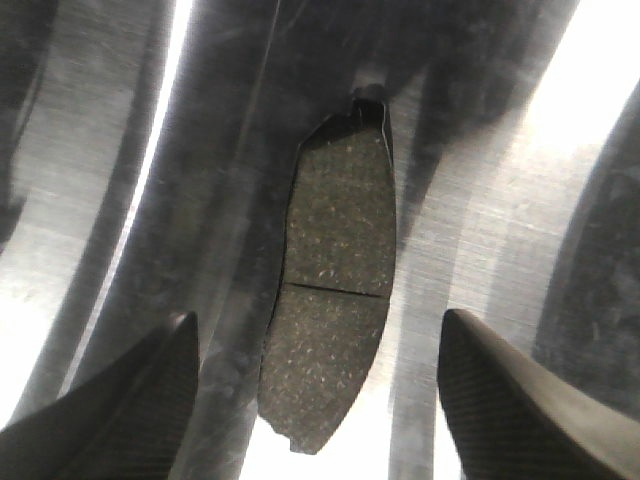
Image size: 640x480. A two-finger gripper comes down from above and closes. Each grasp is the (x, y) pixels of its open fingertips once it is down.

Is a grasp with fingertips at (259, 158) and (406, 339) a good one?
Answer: Yes

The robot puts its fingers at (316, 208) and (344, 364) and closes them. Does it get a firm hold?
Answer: No

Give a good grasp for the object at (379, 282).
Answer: [[247, 265], [416, 295]]

